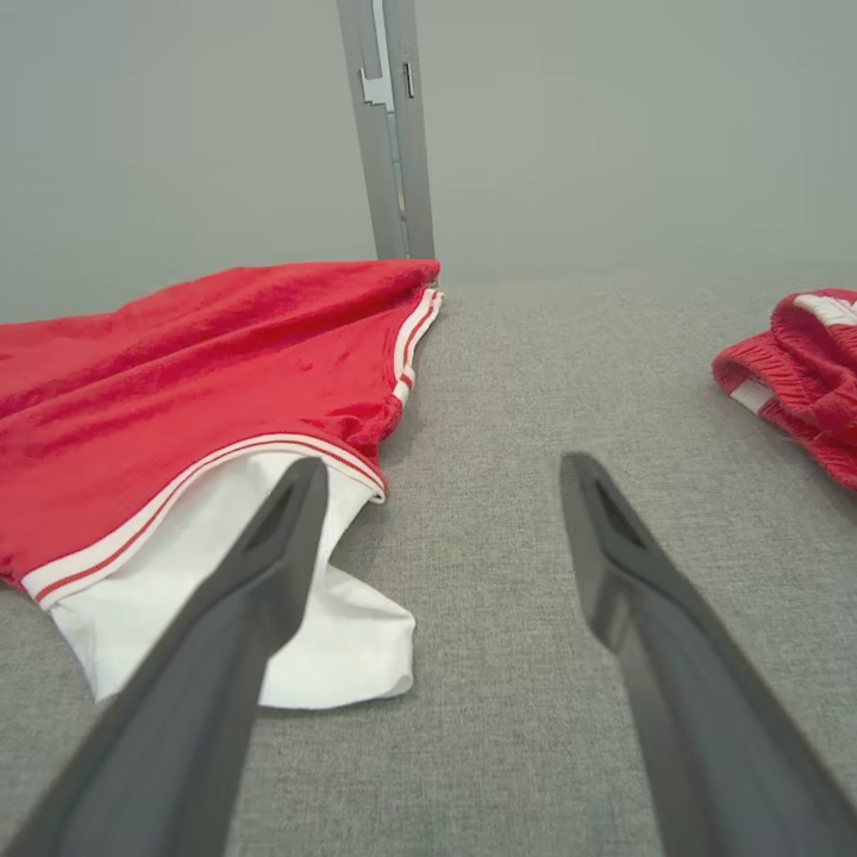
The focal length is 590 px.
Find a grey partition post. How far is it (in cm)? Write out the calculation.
Pixel: (399, 224)
Edges: (357, 131), (423, 125)
Span in the image = √((423 - 357)² + (131 - 125)²) = 66 px
True span ≈ 7.6 cm
Depth = focal length · true span / span in the image = 590 · 7.6 / 66 = 67.9 cm
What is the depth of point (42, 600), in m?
0.21
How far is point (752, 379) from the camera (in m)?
0.28
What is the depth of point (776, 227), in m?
0.72
